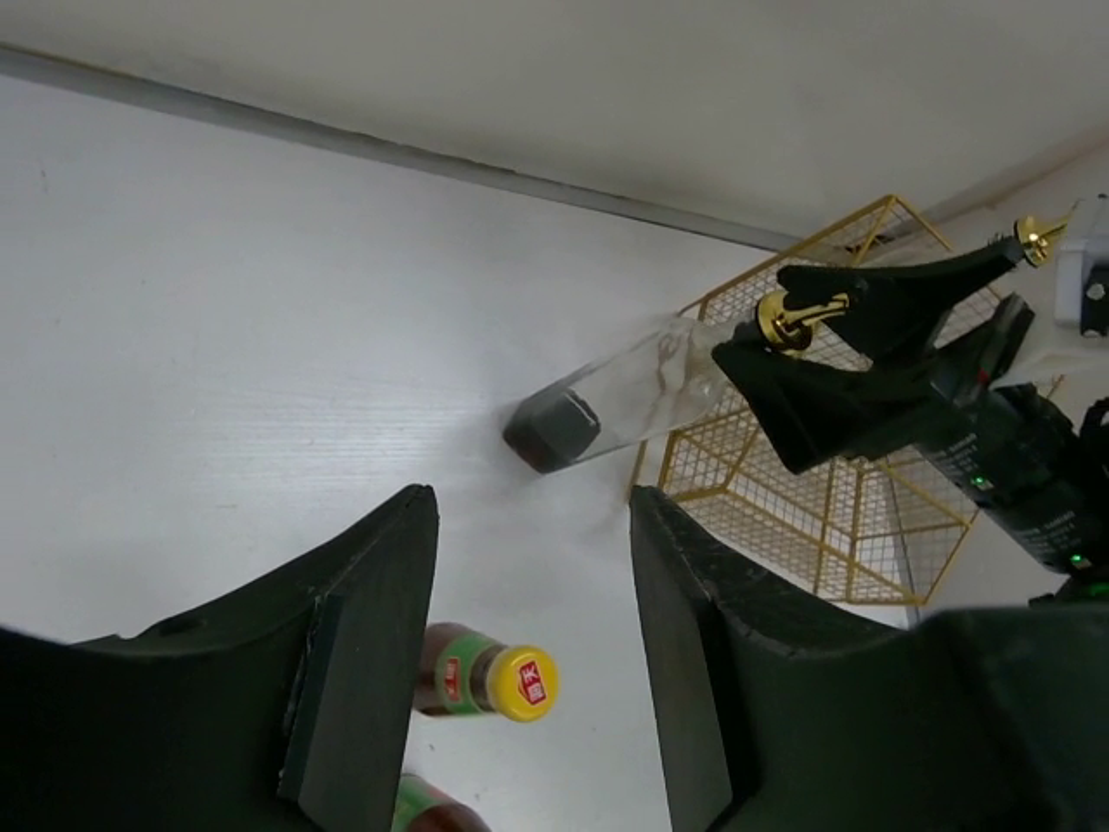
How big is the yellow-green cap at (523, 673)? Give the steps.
Actual span ≈ 3.2 cm
Edge pixels: (523, 647), (523, 721)
Apparent span = 721 - 647 = 74 px
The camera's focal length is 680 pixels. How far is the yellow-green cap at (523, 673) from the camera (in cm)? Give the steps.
Distance = focal length * actual span / apparent span = 680 * 3.2 / 74 = 29.4 cm
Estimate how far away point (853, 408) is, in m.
0.313
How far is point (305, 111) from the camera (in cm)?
51.5
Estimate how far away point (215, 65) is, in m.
0.459
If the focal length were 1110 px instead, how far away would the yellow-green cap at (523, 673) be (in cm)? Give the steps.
Distance = focal length * actual span / apparent span = 1110 * 3.2 / 74 = 48.0 cm
